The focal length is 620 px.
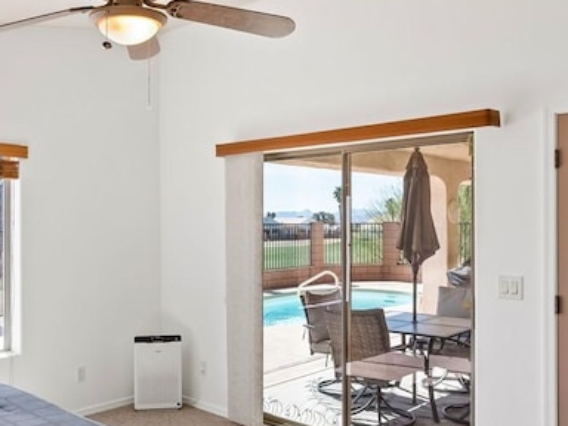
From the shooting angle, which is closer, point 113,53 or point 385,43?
point 385,43

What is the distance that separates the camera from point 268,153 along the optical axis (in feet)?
14.6

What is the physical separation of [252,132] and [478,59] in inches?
66.6

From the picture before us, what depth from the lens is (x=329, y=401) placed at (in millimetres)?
4268

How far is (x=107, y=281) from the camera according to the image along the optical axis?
189 inches

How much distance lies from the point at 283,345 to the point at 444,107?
2034 millimetres

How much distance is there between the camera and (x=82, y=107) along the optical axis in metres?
4.67

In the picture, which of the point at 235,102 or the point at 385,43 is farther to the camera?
the point at 235,102

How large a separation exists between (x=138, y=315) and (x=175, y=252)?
610mm

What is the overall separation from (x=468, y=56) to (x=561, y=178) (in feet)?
2.73

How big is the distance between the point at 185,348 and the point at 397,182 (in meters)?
2.26

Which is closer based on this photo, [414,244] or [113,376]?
[414,244]

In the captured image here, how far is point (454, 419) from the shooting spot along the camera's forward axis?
3722mm

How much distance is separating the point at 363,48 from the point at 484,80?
82 cm

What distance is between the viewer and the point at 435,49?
12.0 feet

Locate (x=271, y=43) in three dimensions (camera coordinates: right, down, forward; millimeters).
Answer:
(-97, -1207, 4451)

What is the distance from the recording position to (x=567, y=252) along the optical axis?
127 inches

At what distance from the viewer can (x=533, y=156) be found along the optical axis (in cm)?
332

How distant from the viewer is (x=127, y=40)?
84.9 inches

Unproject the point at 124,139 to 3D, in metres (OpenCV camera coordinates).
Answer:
(-1.30, -0.60, 4.95)

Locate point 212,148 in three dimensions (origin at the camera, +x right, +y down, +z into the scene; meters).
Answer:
(-0.57, -0.50, 4.83)
